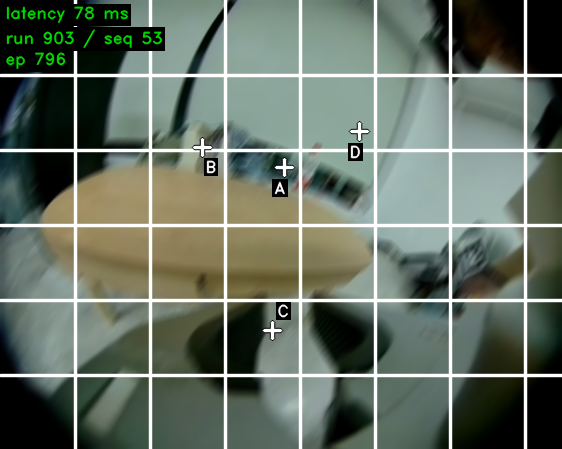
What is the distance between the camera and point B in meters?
Point B sits about 0.607 m away.
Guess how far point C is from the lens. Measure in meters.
Maybe 0.471 m.
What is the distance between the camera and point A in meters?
It's 1.006 m away.
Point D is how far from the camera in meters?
About 0.890 m from the camera.
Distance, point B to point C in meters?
About 0.979 m.
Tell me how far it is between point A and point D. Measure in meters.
That's roughly 0.736 m.
